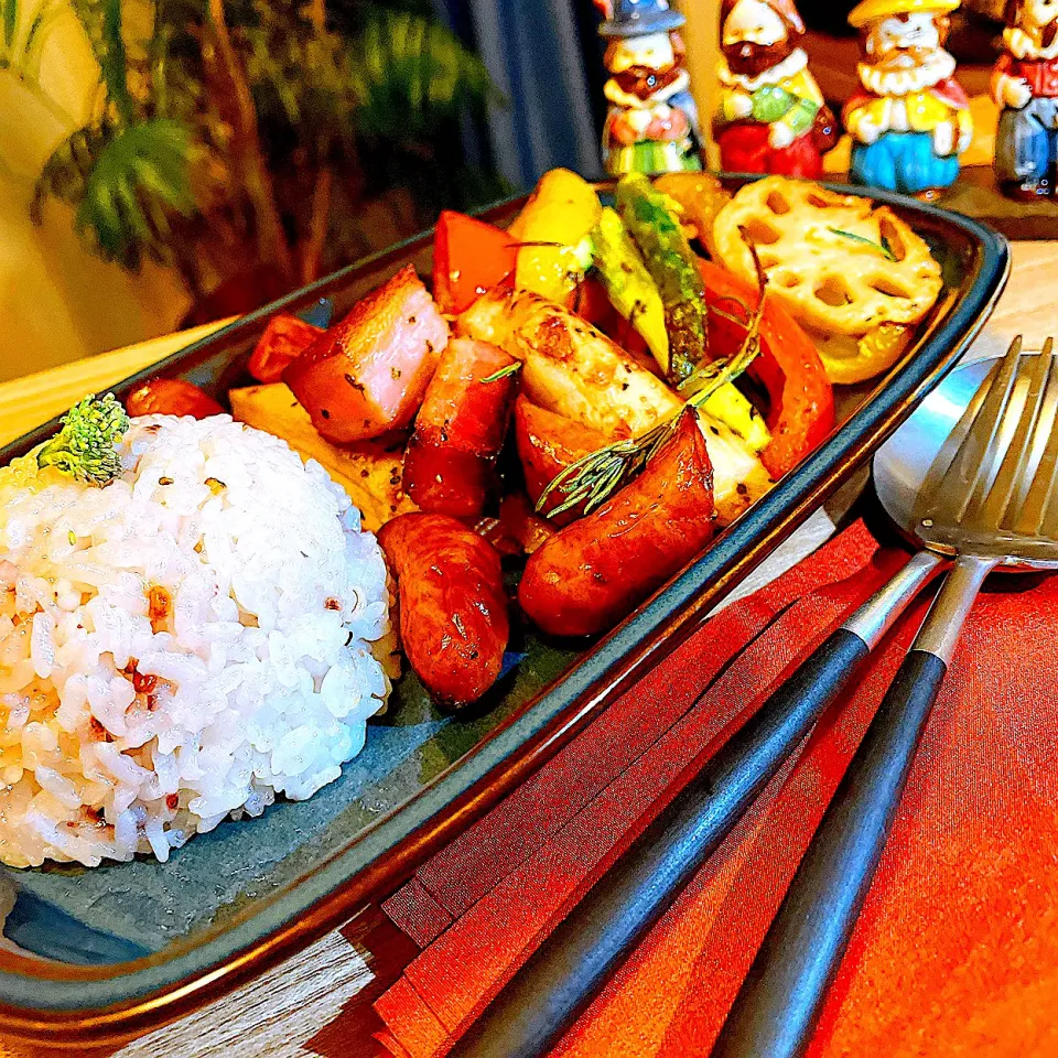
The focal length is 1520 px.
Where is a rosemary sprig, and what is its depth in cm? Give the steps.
Position in the image: (644, 449)
Opposite edges: (547, 517), (765, 290)
Size in pixels = sqrt((765 - 547)^2 + (517 - 290)^2) = 315 px
Real size: about 6.6 cm
Distance = focal length * real size / size in pixels = 1520 * 6.6 / 315 = 31.8 cm
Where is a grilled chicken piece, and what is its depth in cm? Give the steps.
Position in the image: (604, 387)
Opposite edges: (476, 301), (765, 490)
Size in pixels = sqrt((765 - 476)^2 + (490 - 301)^2) = 345 px
Real size: about 7.6 cm
Distance = focal length * real size / size in pixels = 1520 * 7.6 / 345 = 33.5 cm
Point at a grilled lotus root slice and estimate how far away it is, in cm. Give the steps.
Position in the image: (830, 256)
Opposite edges: (720, 212), (936, 300)
Size in pixels = sqrt((936 - 720)^2 + (300 - 212)^2) = 233 px
Real size: about 5.7 cm
Distance = focal length * real size / size in pixels = 1520 * 5.7 / 233 = 37.2 cm
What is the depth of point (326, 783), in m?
0.29
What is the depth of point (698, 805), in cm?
26.9
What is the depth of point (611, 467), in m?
0.32
